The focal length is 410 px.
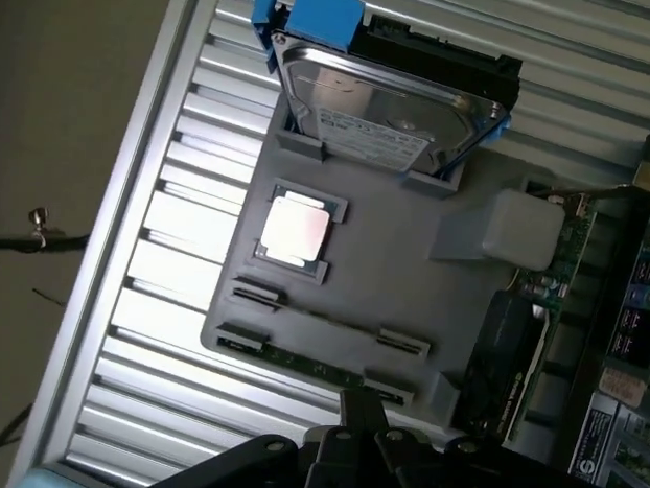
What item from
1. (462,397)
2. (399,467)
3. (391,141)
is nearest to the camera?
(399,467)

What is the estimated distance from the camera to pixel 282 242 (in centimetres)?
29.4

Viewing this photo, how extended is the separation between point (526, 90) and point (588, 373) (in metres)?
0.217

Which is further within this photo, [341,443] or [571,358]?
[571,358]

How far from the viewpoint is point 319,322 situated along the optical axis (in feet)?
1.003

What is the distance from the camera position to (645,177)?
0.185m

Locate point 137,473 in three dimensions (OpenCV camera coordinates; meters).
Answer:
(-0.144, 0.177, 0.313)

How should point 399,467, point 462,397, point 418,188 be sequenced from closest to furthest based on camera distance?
point 399,467 < point 462,397 < point 418,188

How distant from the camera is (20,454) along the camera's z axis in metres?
0.314

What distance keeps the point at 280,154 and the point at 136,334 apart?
0.180m

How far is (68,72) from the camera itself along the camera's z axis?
4.119 feet

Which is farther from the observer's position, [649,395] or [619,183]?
[619,183]

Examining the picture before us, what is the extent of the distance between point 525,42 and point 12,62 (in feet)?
5.018

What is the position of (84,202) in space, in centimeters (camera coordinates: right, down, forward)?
(-71.6, -12.4, 121.7)

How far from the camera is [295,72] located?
18.2 cm

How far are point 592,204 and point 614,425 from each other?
17.2 centimetres

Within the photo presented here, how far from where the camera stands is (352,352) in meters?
0.304

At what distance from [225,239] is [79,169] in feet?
3.755

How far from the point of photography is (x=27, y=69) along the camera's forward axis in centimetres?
126.6

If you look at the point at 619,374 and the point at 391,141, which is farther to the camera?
the point at 619,374

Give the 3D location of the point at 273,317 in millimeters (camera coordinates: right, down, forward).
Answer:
(-39, 55, 307)

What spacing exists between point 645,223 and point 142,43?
4.431ft

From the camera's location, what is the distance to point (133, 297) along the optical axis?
31.8 centimetres
